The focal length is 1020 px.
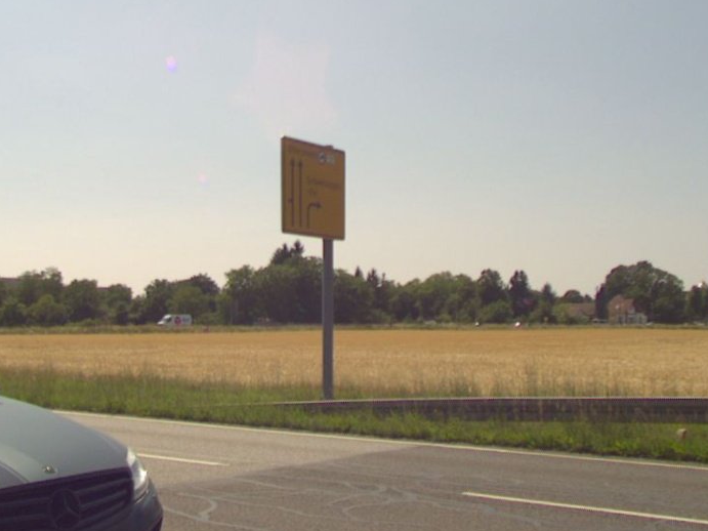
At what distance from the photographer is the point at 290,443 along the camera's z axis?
13666 mm

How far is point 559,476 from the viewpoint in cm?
1036

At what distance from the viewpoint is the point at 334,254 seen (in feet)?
68.0

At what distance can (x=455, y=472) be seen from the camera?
10634 mm

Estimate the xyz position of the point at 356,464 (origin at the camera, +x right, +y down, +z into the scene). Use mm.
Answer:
(7, 2114, 11172)

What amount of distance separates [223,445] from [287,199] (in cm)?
758

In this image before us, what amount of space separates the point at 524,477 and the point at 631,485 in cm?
101

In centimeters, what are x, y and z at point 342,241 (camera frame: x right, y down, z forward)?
(-27, -47, 2102)

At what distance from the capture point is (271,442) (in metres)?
13.5

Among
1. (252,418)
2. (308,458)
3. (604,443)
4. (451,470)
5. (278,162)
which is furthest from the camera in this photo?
(278,162)

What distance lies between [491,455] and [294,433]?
3.43 metres

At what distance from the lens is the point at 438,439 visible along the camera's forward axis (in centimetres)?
1356

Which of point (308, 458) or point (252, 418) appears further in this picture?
point (252, 418)

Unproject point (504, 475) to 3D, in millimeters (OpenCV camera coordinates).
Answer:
(1478, 2038, 10415)

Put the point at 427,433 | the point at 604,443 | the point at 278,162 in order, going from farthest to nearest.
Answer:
the point at 278,162 > the point at 427,433 > the point at 604,443

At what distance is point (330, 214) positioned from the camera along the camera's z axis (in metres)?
20.8

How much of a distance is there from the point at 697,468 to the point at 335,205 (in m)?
10.9

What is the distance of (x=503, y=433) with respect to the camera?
1348 centimetres

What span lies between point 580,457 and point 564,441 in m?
0.47

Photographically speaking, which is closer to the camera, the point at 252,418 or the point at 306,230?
the point at 252,418

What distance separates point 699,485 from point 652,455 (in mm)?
2146

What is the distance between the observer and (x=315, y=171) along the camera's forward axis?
20.4 metres
